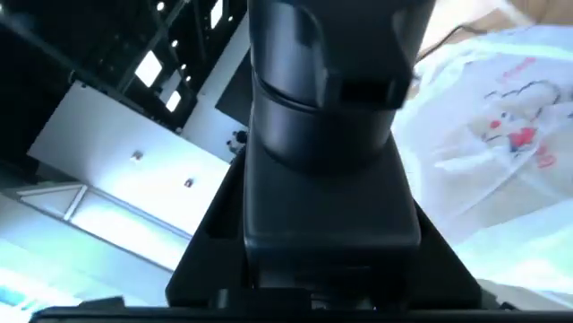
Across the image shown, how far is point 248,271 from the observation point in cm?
7.3

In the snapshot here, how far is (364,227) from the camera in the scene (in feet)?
0.223

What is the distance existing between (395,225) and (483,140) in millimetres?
388

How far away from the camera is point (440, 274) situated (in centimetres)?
7.1

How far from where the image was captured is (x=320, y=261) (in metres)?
0.068

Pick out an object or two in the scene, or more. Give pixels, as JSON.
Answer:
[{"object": "black bottle", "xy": [327, 153]}]

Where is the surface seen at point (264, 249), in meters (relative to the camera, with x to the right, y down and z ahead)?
(-0.005, 0.020, 0.066)

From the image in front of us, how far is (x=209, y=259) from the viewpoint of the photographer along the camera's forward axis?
0.241 feet

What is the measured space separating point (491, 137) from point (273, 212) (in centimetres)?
40.1

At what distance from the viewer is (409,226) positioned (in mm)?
69

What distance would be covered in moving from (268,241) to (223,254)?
1.6cm

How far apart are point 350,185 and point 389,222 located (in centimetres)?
1.3

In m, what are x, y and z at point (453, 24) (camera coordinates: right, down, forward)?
(0.384, -0.310, 0.659)

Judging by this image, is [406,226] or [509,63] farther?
[509,63]

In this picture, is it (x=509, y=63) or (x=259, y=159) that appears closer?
(x=259, y=159)

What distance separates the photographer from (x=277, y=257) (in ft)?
0.220

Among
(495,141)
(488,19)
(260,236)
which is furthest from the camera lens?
(488,19)

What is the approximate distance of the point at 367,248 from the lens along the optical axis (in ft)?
0.219
